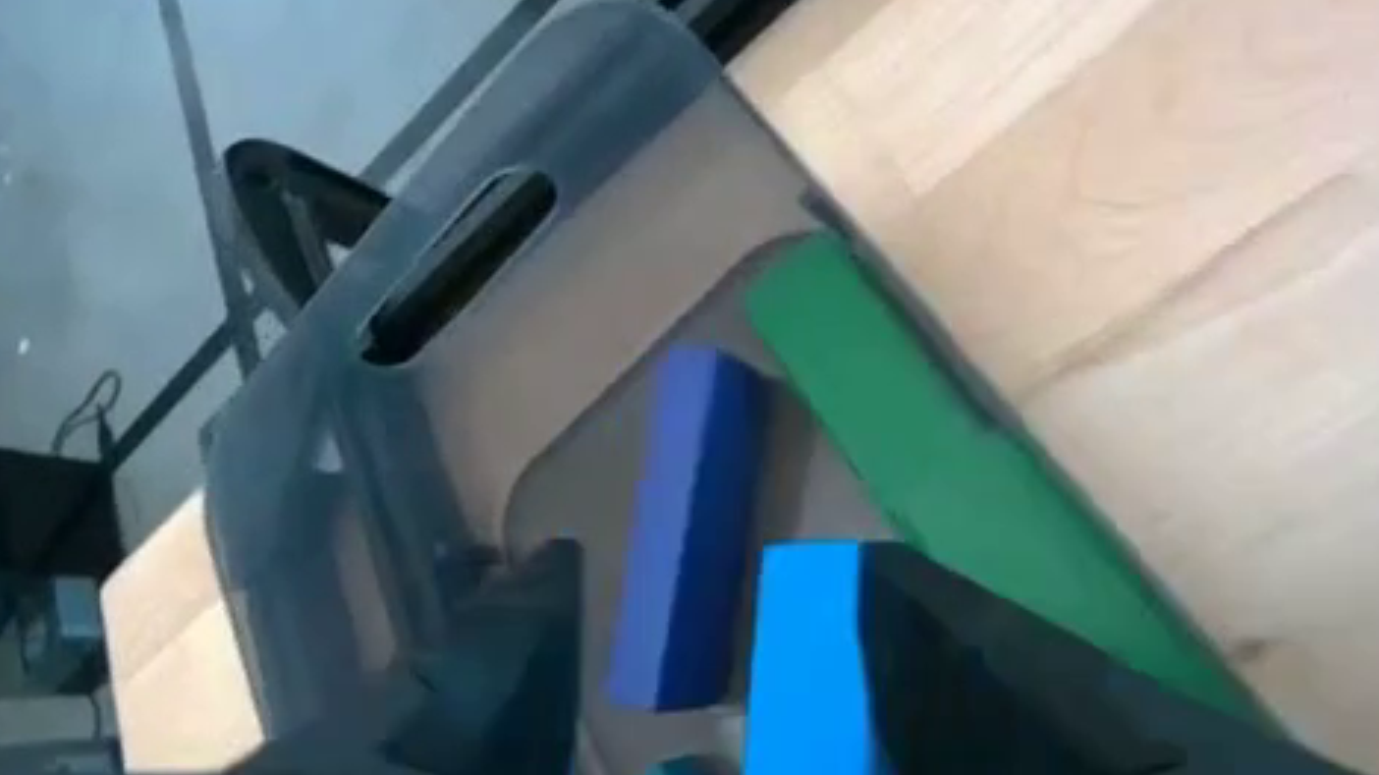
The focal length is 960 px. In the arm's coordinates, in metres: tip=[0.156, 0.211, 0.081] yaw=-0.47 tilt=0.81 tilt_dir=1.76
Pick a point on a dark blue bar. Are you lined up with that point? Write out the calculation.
Dark blue bar: at (682, 525)
Going straight down, the gripper lands at: (949, 633)
Offset right in the picture ≈ -0.044 m
Offset up in the picture ≈ 0.023 m
Picture right, in the arm's axes = (cos(yaw), sin(yaw)) = (cos(-0.47), sin(-0.47)) = (0.892, -0.453)
Picture up, in the arm's axes = (-sin(yaw), cos(yaw)) = (0.453, 0.892)
Move = offset right · picture right + offset up · picture up = -0.044 · (0.892, -0.453) + 0.023 · (0.453, 0.892) = (-0.029, 0.040) m
Target = tip + move = (0.156, 0.211) + (-0.029, 0.040) = (0.127, 0.251) m
Distance to move = √((-0.029)² + 0.040²) = 0.049 m
Lined up (within 0.02 m)? 0.049 ≥ 0.02, so no
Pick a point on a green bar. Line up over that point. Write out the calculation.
Green bar: at (947, 481)
Going straight down, the gripper lands at: (949, 633)
Offset right in the picture ≈ 0.010 m
Offset up in the picture ≈ 0.025 m
Picture right, in the arm's axes = (cos(yaw), sin(yaw)) = (cos(-0.47), sin(-0.47)) = (0.892, -0.453)
Picture up, in the arm's axes = (-sin(yaw), cos(yaw)) = (0.453, 0.892)
Move = offset right · picture right + offset up · picture up = 0.010 · (0.892, -0.453) + 0.025 · (0.453, 0.892) = (0.020, 0.018) m
Target = tip + move = (0.156, 0.211) + (0.020, 0.018) = (0.176, 0.229) m
Distance to move = √(0.020² + 0.018²) = 0.027 m
Lined up to begin with (within 0.02 m)? 0.027 ≥ 0.02, so no
